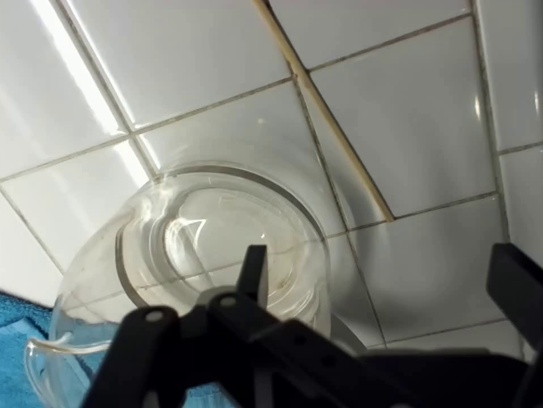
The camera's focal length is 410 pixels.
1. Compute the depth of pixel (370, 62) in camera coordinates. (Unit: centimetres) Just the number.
23.4
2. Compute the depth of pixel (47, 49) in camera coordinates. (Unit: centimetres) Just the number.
25.9
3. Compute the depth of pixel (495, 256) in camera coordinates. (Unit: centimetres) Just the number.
14.9
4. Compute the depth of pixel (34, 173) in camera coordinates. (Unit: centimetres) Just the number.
30.1
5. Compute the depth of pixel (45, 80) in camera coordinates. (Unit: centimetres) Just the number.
26.8
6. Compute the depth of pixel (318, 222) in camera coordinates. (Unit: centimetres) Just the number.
28.5
